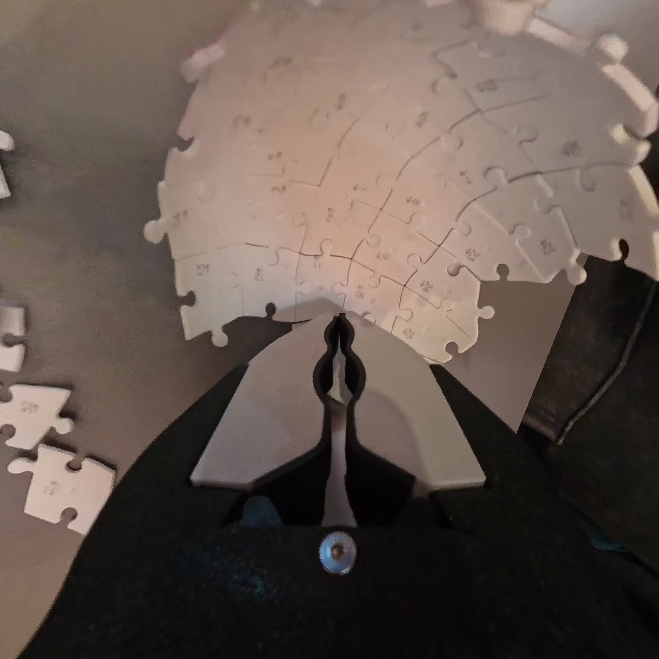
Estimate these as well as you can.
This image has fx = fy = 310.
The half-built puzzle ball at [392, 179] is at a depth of 10.2 cm.
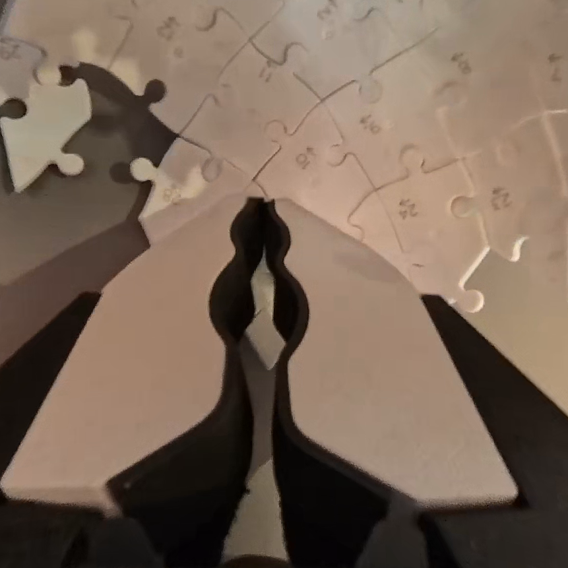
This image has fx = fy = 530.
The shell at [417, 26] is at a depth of 10.9 cm.
